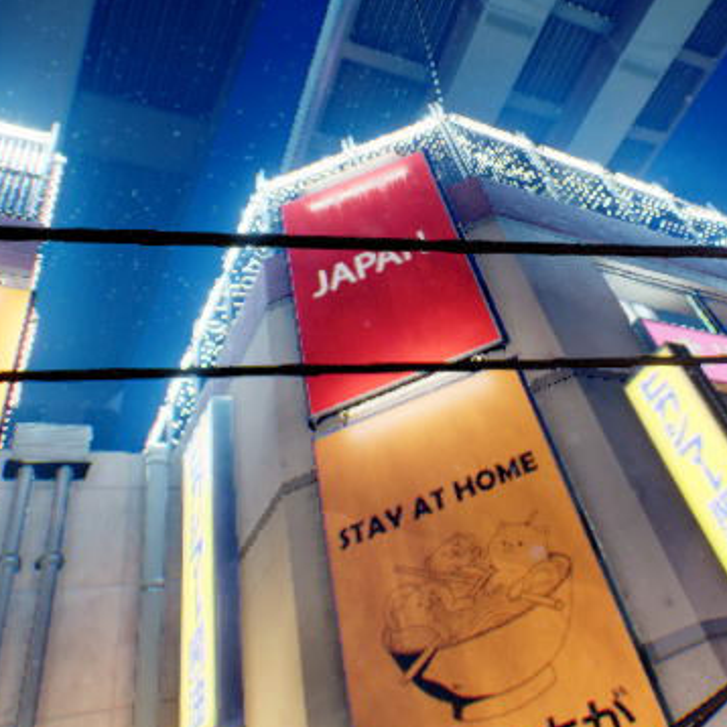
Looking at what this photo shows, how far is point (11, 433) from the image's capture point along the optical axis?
31.7 m

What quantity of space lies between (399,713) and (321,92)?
19.4 metres

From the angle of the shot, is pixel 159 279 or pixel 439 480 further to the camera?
pixel 159 279

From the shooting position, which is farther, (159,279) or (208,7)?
(159,279)

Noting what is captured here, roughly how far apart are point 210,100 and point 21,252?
15.2 meters

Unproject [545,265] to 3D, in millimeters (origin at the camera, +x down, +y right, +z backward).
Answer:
(-1467, 2715, -9239)

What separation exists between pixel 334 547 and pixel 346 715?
4.96 feet

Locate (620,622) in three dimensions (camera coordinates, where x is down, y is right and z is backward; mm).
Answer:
(2315, 2377, -6073)

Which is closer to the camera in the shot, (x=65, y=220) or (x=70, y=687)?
(x=70, y=687)

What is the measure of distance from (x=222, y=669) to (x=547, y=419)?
190 inches

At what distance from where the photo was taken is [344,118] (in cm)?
2212

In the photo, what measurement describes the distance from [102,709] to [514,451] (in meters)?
6.41

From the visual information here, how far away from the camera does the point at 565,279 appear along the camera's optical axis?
9.22m

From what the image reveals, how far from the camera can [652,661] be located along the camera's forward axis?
6.03 meters

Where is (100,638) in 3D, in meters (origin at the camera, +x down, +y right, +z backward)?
(3.57, -3.40, -10.31)

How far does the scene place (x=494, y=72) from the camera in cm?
1961

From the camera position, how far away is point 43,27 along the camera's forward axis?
18147 millimetres

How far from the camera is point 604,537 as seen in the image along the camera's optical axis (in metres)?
6.69

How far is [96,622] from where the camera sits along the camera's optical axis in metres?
10.4

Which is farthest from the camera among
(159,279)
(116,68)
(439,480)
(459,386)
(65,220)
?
(159,279)

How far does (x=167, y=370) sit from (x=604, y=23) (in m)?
23.0

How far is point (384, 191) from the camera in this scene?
10470 millimetres

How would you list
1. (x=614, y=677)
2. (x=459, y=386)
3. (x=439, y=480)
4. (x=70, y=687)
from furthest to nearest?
(x=70, y=687), (x=459, y=386), (x=439, y=480), (x=614, y=677)
